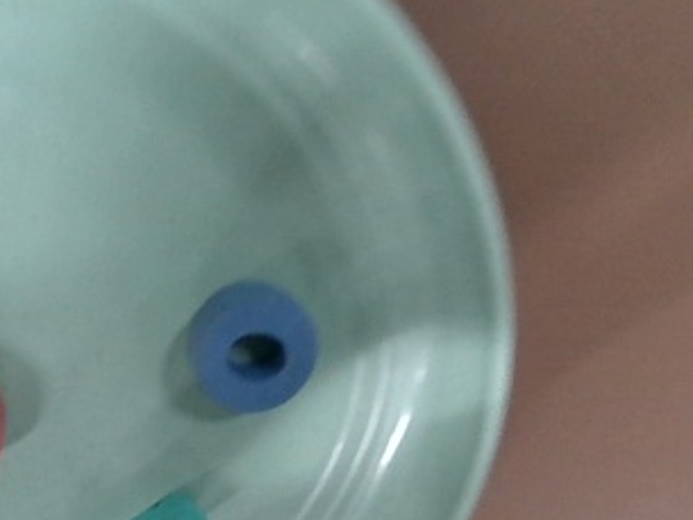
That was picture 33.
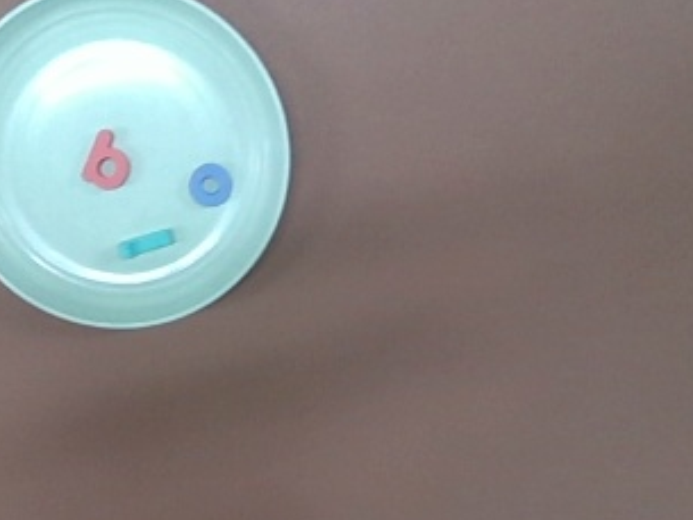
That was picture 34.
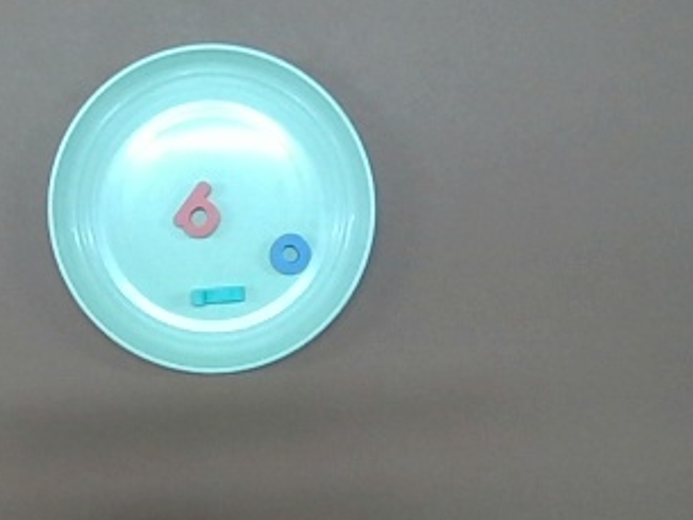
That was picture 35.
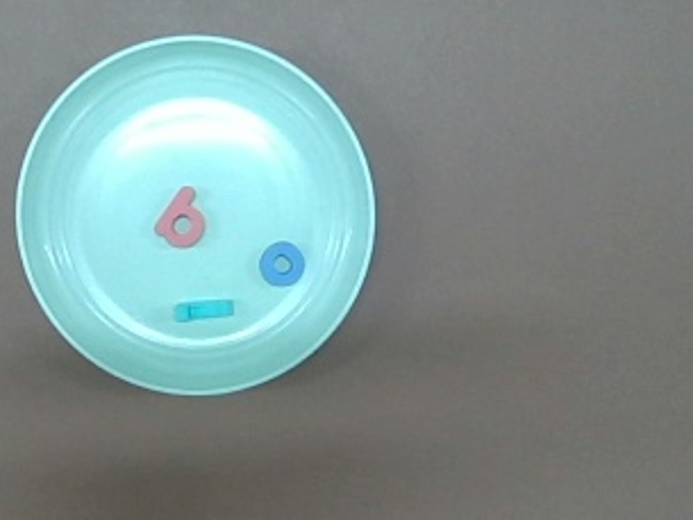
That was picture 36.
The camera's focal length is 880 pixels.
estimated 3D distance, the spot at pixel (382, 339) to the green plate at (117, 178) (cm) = 18
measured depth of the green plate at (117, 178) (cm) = 49
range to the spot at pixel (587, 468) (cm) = 56
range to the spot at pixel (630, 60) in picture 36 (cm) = 53
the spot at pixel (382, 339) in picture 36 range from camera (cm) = 53
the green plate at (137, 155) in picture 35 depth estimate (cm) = 54
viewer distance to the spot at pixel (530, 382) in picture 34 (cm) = 59
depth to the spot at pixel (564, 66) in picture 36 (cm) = 53
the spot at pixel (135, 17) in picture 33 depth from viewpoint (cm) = 14
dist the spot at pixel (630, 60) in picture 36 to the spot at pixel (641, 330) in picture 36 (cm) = 16
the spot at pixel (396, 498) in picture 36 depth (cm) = 54
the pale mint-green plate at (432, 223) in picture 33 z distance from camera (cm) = 15
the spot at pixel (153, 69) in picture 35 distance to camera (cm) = 52
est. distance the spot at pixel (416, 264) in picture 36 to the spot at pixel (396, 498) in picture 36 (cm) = 14
